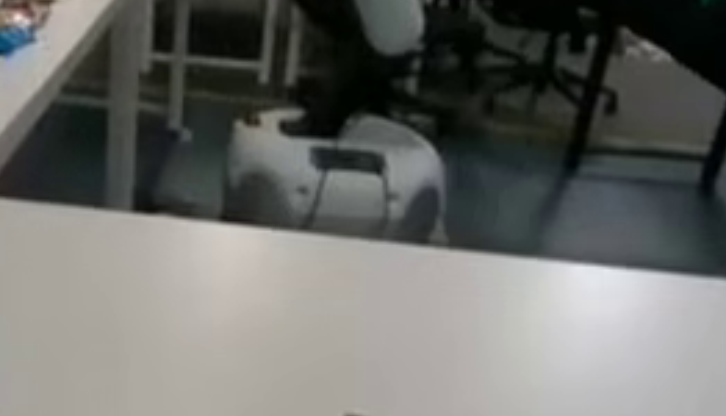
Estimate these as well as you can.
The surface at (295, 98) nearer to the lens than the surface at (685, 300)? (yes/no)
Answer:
No
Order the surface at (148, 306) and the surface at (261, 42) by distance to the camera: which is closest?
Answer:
surface at (148, 306)
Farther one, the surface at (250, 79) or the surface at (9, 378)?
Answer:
surface at (250, 79)
